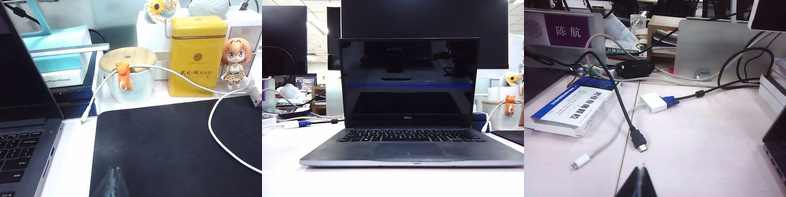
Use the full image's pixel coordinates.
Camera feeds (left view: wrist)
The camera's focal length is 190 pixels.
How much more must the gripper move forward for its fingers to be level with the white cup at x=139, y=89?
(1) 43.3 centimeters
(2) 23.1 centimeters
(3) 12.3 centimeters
(2)
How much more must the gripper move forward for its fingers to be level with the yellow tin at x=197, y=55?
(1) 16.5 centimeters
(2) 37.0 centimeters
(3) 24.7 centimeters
(3)
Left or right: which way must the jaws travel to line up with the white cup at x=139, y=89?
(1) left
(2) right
(2)
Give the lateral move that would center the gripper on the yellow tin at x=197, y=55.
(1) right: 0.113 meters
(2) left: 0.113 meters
(1)
